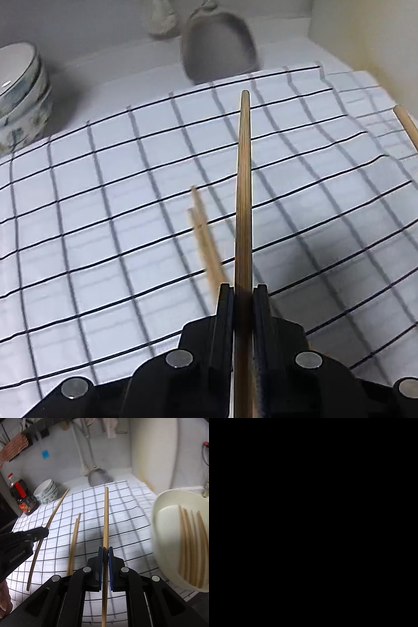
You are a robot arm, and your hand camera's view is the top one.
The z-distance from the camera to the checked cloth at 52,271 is 25.8 cm.
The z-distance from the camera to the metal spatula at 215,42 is 35.1 cm.
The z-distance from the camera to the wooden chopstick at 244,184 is 15.2 cm.
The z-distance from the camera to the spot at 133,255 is 26.7 cm.
